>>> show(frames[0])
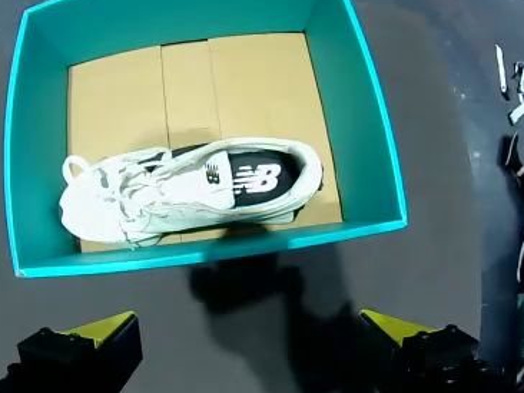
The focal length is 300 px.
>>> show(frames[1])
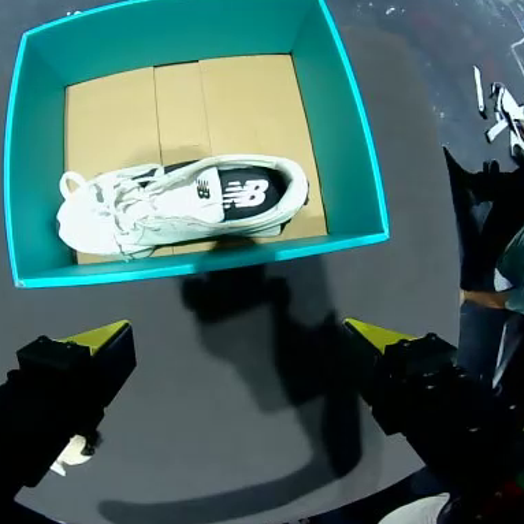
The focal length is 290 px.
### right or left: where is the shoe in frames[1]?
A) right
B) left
B) left

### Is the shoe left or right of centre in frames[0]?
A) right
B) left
B) left

